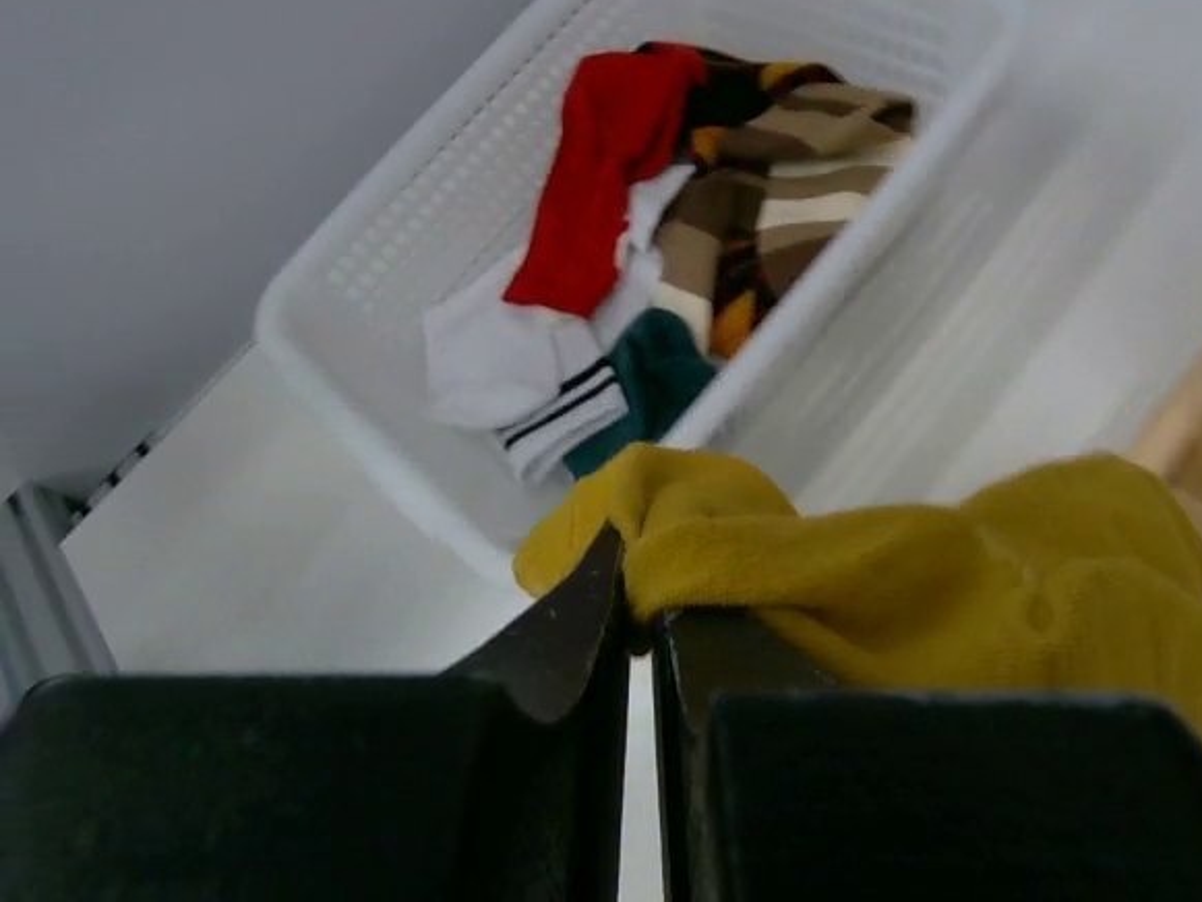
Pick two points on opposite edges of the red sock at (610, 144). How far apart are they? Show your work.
Actual span: about 15.1 cm
Edge pixels: (545, 305), (647, 54)
Apparent span = sqrt((647 - 545)^2 + (305 - 54)^2) = 271 px
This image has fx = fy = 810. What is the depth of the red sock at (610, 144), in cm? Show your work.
Distance from the camera = focal length * actual span / apparent span = 810 * 15.1 / 271 = 45.1 cm
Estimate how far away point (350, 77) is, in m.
0.604
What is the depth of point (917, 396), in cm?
39.4
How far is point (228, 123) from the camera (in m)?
0.565
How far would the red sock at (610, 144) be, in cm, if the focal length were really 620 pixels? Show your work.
Distance from the camera = focal length * actual span / apparent span = 620 * 15.1 / 271 = 34.5 cm
